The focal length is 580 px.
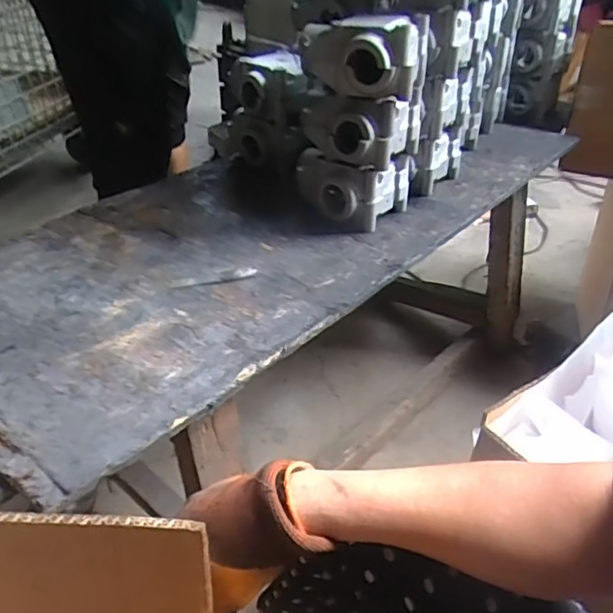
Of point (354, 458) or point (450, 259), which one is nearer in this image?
point (354, 458)

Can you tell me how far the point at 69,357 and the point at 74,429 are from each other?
0.348 feet

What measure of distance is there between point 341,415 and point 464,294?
455mm

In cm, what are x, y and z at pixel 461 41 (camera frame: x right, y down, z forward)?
(22.5, -38.3, 83.8)

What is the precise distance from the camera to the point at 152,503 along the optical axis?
0.844 m

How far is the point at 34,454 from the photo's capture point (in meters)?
0.465

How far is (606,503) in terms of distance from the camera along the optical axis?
1.125 ft

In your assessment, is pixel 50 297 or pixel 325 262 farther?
pixel 325 262

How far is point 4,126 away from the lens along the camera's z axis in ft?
5.235

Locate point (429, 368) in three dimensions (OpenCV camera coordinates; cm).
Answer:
(25.0, 12.5, 117.5)

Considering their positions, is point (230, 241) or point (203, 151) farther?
point (203, 151)

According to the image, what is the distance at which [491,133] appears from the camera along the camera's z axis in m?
1.158

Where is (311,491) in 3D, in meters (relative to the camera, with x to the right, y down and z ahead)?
(0.003, 0.116, 0.362)

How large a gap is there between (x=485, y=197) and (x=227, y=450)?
55.7cm

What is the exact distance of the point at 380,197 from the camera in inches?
31.42

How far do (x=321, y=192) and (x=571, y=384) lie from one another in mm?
414

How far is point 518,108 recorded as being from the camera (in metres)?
1.306

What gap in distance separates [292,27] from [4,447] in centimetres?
83.3

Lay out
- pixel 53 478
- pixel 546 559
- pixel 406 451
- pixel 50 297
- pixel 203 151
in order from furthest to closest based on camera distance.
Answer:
pixel 203 151 > pixel 406 451 > pixel 50 297 > pixel 53 478 > pixel 546 559

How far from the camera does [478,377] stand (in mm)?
1233

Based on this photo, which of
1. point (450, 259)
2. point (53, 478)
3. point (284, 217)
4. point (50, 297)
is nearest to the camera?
point (53, 478)

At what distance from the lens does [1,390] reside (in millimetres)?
530

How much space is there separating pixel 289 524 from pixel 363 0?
823 mm
